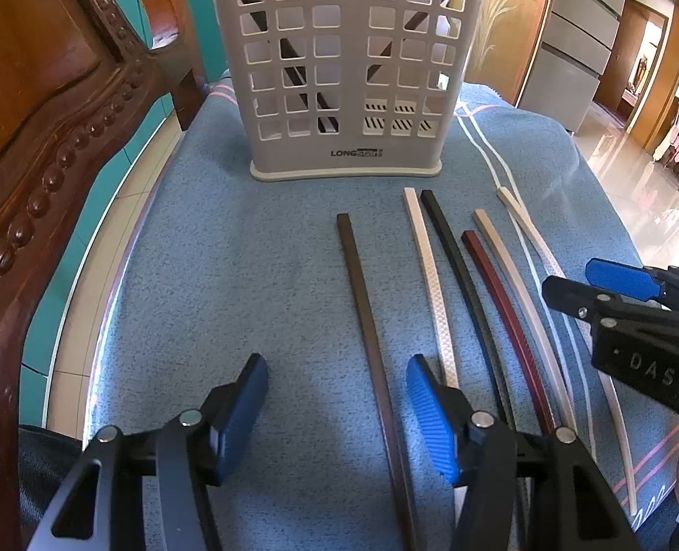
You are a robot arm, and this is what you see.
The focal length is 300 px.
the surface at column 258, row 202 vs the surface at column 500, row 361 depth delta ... 4.6 cm
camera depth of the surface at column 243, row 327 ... 12.6 cm
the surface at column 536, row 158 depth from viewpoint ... 20.6 cm
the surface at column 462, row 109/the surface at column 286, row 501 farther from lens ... The surface at column 462, row 109
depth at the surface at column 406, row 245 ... 15.6 cm
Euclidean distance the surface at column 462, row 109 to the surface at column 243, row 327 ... 27.5 cm
